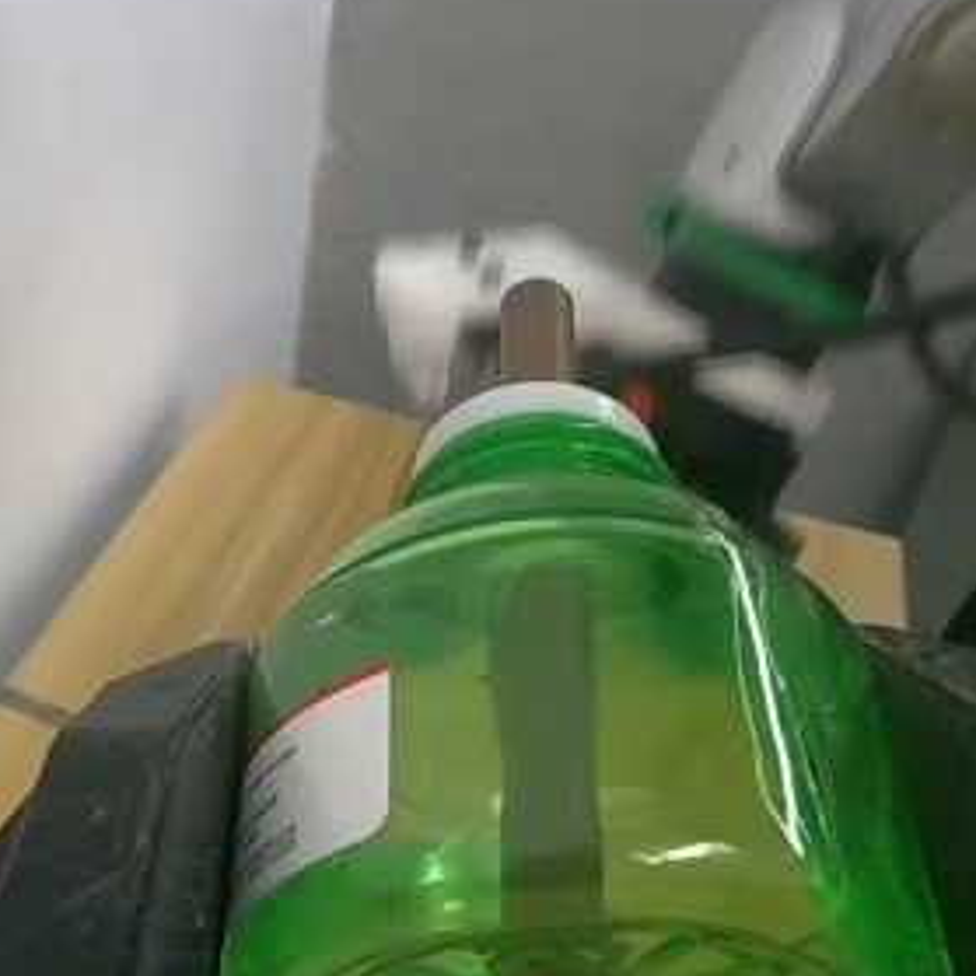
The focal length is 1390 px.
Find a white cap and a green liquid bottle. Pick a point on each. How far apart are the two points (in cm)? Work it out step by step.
White cap: at (519, 397), depth: about 11.2 cm
Green liquid bottle: at (578, 914), depth: about 6.8 cm
Gap in the image plane: about 3.0 cm
Depth gap = 11.2 - 6.8 = 4.4 cm
Distance = sqrt(gap in the image plane^2 + depth gap^2) = sqrt(3.0^2 + 4.4^2) = 5.3 cm
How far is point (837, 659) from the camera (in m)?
0.083
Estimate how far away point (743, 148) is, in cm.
30.4
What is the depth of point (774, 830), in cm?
7.0
